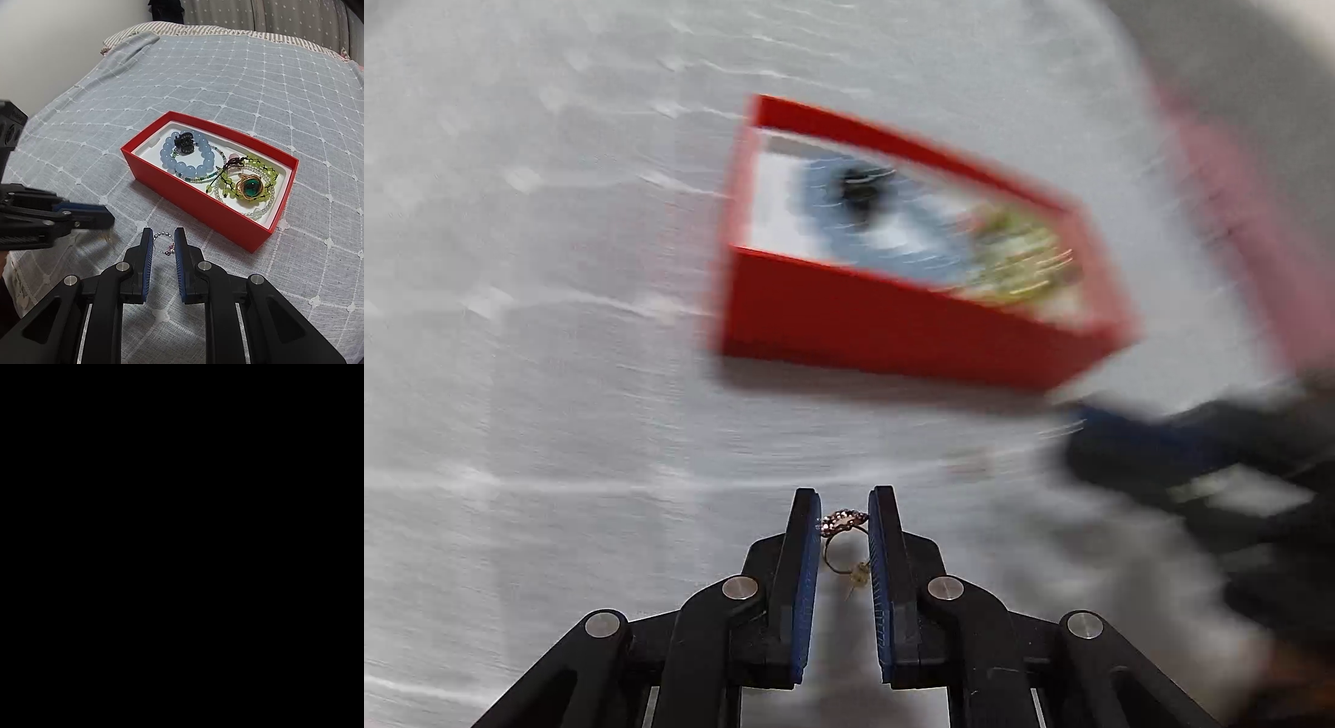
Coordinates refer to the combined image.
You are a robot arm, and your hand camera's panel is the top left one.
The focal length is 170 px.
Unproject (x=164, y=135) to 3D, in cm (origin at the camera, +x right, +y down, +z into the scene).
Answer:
(-2.2, -6.1, 22.1)

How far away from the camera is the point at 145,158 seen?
8.00 inches

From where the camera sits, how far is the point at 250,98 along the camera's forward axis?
1.139 ft

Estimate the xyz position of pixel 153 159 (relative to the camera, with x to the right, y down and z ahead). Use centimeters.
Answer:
(-3.4, -2.7, 20.0)

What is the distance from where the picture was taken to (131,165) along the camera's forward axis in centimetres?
20.3

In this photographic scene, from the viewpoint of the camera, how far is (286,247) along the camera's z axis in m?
0.15

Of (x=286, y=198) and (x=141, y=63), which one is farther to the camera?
(x=141, y=63)

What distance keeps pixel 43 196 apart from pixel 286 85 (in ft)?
2.09

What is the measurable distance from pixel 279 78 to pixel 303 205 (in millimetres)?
494

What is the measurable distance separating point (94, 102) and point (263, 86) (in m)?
0.52

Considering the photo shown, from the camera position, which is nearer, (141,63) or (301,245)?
(301,245)

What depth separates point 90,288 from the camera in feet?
0.20

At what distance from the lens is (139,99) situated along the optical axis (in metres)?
0.40

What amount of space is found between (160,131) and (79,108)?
431 mm

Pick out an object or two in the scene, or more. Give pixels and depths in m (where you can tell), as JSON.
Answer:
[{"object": "grey bedspread", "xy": [253, 84], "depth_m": 0.411}, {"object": "green stone", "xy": [250, 188], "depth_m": 0.144}, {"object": "open red jewelry box", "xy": [197, 207], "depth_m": 0.162}, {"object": "thin beaded wire ring", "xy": [162, 244]}, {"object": "blue bead bracelet", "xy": [188, 168]}]

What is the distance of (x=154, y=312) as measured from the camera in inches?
4.89

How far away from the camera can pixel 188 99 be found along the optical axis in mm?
358

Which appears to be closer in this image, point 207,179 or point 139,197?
point 207,179
